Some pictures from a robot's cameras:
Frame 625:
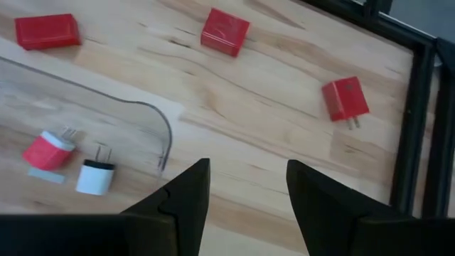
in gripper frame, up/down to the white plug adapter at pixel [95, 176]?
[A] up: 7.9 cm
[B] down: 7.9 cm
B
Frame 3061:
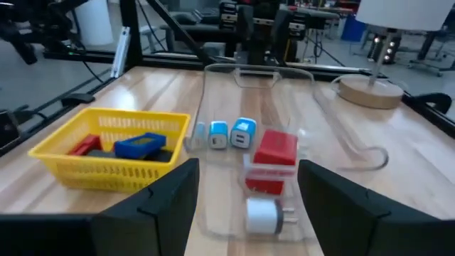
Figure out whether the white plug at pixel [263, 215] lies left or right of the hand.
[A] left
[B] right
B
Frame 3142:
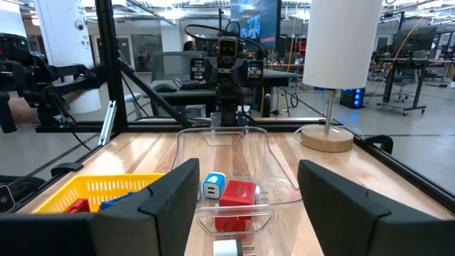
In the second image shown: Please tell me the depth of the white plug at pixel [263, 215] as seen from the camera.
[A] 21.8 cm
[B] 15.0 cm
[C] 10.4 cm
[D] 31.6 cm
A
